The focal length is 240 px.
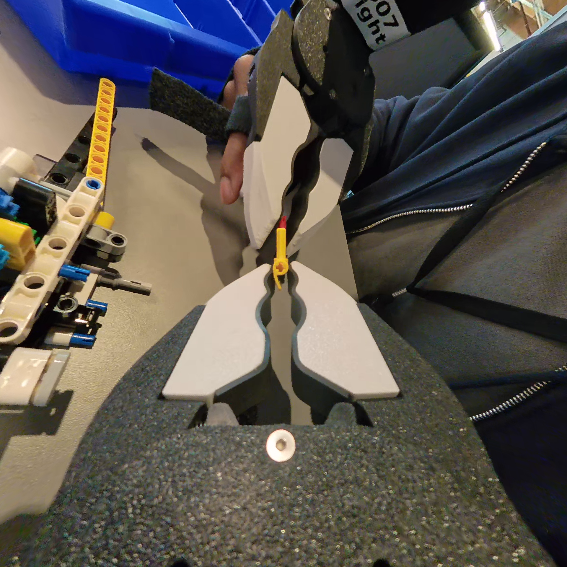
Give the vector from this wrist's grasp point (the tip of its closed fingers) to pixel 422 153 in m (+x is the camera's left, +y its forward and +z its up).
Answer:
(-0.166, 0.138, 0.145)

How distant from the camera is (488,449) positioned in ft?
0.605

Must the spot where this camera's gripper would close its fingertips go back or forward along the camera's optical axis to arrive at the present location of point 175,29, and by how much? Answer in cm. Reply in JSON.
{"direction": "forward", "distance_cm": 2.3}

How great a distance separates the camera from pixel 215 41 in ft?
0.640

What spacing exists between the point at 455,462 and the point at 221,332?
69 mm

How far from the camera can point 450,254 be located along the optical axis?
22.9cm

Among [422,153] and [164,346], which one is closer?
[164,346]

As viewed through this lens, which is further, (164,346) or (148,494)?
(164,346)

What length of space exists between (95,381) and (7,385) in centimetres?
4.5

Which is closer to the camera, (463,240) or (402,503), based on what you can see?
(402,503)

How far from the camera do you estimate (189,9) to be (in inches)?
10.70

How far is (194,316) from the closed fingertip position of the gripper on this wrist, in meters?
0.067

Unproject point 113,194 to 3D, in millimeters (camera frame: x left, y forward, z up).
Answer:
(105, 147, 55)

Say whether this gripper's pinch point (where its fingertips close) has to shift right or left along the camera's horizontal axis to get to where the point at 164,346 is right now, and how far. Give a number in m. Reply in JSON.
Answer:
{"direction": "left", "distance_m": 0.038}

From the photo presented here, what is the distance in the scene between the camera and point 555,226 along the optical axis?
0.182 meters

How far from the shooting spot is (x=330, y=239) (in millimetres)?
285

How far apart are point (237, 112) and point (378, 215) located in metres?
0.231

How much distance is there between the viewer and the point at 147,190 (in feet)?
0.535

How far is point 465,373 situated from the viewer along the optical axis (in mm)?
194

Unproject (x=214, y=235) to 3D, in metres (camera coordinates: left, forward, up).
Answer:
(0.053, 0.182, 0.036)

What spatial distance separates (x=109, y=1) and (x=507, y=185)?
31.3 cm

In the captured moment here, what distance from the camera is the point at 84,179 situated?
10.1cm

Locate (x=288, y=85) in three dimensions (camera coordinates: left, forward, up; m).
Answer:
(-0.003, 0.131, 0.109)

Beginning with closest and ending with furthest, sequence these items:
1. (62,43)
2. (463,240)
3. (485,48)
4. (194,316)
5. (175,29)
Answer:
(194,316) → (62,43) → (175,29) → (463,240) → (485,48)

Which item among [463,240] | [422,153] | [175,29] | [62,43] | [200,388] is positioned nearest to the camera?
[200,388]

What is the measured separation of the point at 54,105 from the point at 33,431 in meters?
0.182
